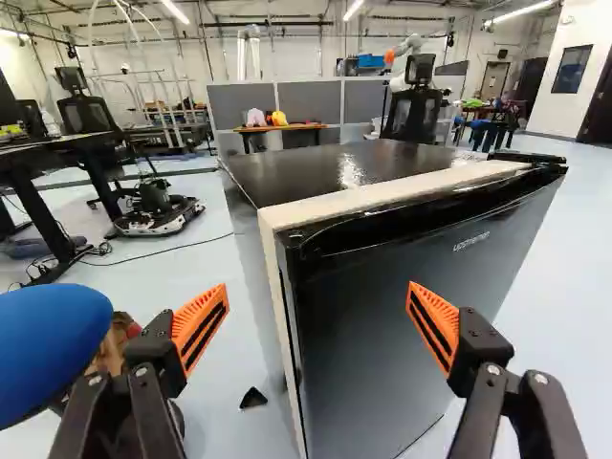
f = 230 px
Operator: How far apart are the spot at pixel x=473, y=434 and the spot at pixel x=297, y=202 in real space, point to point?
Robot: 20.0 centimeters
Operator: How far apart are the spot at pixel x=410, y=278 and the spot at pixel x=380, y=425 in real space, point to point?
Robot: 35.1 centimeters
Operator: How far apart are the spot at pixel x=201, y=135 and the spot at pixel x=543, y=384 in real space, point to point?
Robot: 591.7 centimeters
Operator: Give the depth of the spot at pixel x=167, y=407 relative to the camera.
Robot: 9.0 centimeters
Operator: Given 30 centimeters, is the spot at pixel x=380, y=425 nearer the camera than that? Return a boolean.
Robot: false
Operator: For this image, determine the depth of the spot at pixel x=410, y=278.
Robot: 24.4 centimeters
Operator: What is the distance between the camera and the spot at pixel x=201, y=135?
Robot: 489.6 centimeters
